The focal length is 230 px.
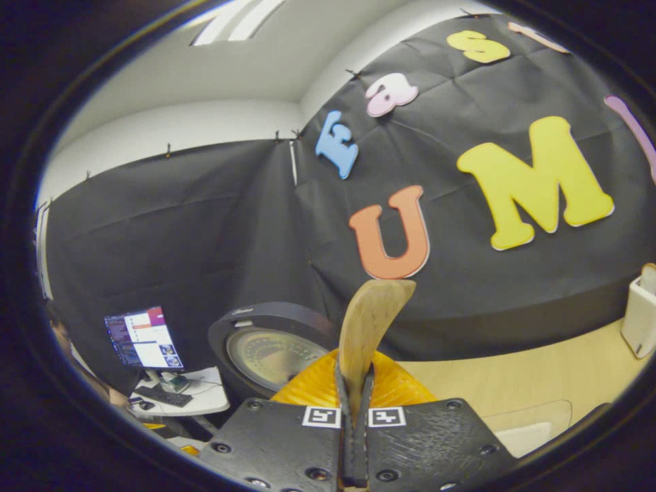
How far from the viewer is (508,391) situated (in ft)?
0.87

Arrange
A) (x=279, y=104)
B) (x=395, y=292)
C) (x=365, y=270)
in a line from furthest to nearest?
(x=279, y=104)
(x=365, y=270)
(x=395, y=292)

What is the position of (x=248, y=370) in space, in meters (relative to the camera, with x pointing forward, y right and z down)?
(0.289, -0.134, 0.218)

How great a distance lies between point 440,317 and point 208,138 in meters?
2.23

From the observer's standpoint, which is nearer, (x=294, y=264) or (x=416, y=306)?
(x=416, y=306)

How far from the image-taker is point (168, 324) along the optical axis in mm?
892

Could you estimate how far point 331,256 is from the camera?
0.99m

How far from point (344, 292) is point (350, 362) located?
0.86 metres

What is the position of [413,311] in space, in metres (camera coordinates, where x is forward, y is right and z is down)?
(0.670, 0.279, 0.243)

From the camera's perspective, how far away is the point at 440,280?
0.59 meters

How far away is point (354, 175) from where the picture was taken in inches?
34.79

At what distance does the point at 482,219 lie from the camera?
0.48 metres

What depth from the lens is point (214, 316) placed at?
3.203ft

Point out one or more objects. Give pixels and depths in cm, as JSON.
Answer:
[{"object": "spoon", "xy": [368, 321], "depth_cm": 9.7}]

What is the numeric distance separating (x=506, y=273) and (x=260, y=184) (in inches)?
48.10

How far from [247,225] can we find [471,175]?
3.357 ft

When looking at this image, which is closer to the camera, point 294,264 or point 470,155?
point 470,155

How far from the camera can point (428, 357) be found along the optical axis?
0.65m
